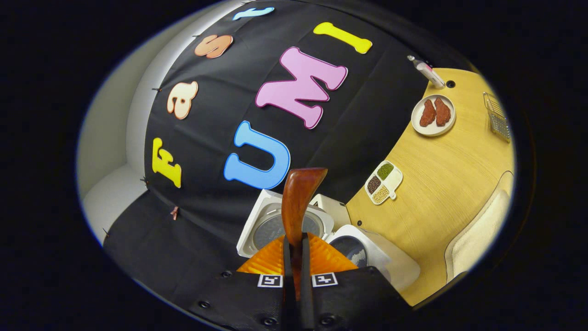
**Question:** depth from camera for the point at (331, 59)
Use cm.
**Answer:** 45.3 cm

**Question:** Is it the case that the point at (189, 137) is closer to the camera than the point at (220, 69)? Write 1 for yes and 0 for no.
**Answer:** 0

**Question:** Estimate the camera's range to the point at (281, 105). Use cm.
**Answer:** 57.2 cm

**Question:** How far into the scene is the point at (265, 60), counting from the camera? Use cm.
**Answer:** 47.6 cm

**Question:** For my depth test, please say which of the point at (252, 218) and the point at (386, 163) is the farther object.
**Answer:** The point at (386, 163)

**Question:** how far apart the point at (252, 218) and the point at (189, 137)
Use cm.
**Answer:** 65.1 cm

**Question:** If I drew a straight line from the point at (265, 60) to the point at (281, 105), how long would it be? Use cm.
**Answer:** 26.6 cm

